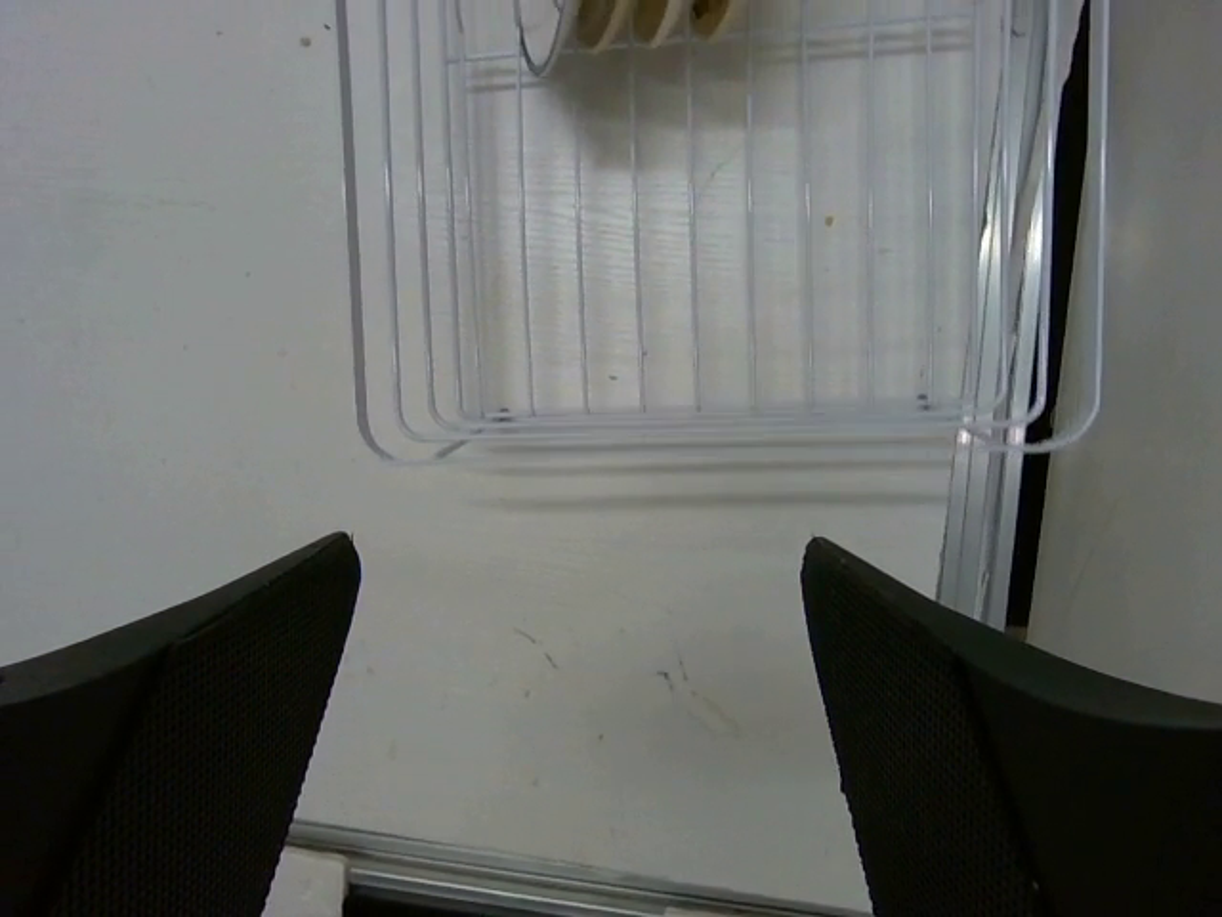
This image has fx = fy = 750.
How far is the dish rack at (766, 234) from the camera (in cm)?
41.9
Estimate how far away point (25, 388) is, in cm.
48.0
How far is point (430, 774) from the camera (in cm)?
46.8
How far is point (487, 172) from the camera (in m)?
0.428
